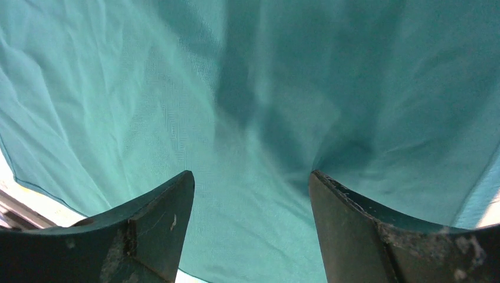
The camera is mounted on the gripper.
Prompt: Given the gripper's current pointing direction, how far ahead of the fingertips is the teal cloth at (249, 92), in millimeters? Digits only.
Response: 36

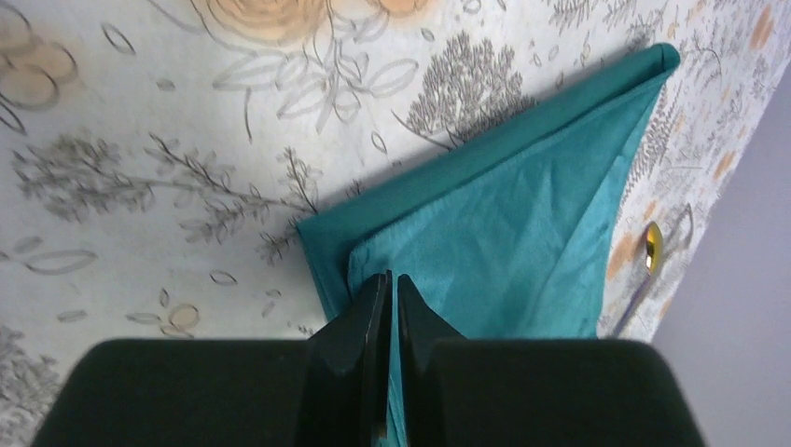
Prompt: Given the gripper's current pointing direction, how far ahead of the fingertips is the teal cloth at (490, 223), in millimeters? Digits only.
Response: 39

